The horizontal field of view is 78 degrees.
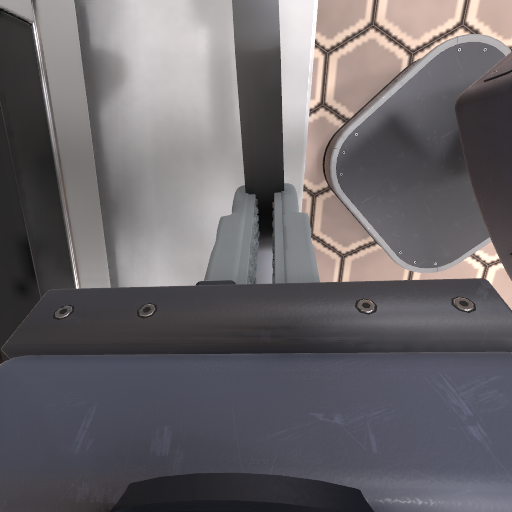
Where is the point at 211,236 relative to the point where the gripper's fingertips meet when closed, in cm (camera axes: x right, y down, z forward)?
(-4.7, 0.9, 13.8)

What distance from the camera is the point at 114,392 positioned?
5.8cm

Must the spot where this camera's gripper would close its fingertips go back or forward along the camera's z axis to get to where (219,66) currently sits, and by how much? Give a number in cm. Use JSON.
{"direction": "forward", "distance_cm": 9.2}

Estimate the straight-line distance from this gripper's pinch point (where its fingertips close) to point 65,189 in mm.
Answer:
155

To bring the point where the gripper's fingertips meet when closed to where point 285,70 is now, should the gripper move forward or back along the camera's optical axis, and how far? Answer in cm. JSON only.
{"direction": "forward", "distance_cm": 8.7}

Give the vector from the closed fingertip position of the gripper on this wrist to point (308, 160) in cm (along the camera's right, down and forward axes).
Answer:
(16.9, -29.0, 89.3)

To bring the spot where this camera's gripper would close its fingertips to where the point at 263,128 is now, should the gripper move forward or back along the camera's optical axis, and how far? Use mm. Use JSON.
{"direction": "back", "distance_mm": 25}

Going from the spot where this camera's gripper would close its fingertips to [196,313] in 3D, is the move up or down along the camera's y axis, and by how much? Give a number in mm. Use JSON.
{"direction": "down", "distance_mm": 41}

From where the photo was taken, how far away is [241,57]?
4.97 inches

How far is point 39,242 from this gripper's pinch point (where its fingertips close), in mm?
154

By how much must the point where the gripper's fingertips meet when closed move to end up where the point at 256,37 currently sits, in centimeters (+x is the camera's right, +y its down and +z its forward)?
(-0.5, -5.8, -3.7)

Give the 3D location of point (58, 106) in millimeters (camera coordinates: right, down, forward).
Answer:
(-132, -100, 212)

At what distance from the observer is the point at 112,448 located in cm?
5.0

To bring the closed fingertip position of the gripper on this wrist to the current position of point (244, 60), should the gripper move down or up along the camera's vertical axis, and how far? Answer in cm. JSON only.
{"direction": "up", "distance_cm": 5.1}

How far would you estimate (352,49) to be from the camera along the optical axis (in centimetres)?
94.1

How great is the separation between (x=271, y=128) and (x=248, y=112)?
12 millimetres

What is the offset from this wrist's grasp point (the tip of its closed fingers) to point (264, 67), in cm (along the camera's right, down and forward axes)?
(-0.2, -4.8, -3.4)

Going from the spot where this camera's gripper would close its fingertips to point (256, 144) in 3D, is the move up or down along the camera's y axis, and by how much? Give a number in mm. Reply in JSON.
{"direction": "up", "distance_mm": 21}

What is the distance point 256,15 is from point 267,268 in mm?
111
